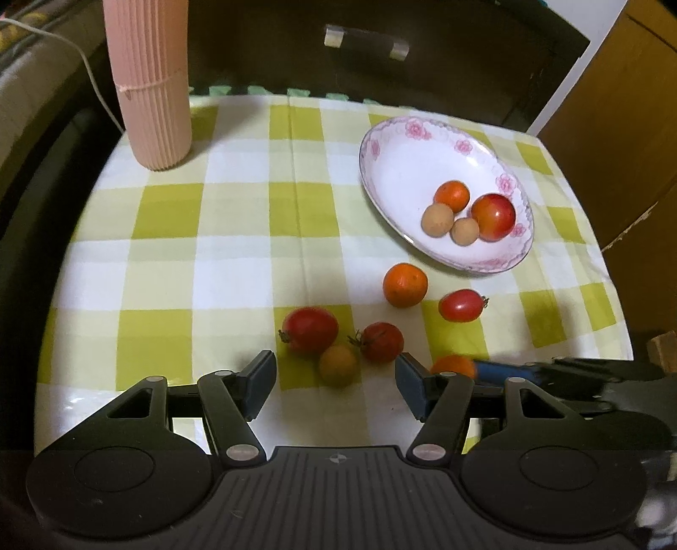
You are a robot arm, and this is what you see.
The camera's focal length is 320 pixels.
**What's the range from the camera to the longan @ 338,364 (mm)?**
186 millimeters.

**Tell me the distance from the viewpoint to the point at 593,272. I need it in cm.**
Roughly 30.5 centimeters.

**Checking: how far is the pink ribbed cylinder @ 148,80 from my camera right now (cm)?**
Roughly 15.0 centimeters from the viewpoint.

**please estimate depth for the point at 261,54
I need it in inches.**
About 10.6 inches.

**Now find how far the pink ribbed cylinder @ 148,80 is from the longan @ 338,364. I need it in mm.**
roughly 228 millimeters

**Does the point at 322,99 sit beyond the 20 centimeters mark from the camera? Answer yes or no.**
yes

